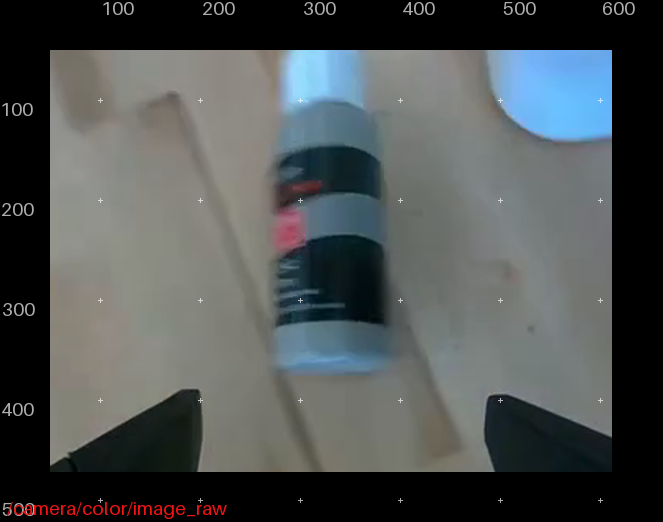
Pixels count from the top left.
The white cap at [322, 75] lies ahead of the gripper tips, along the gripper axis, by 0.077 m.
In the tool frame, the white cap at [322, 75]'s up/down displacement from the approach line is 0.071 m up.
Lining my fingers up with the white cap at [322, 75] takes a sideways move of 0.003 m left.
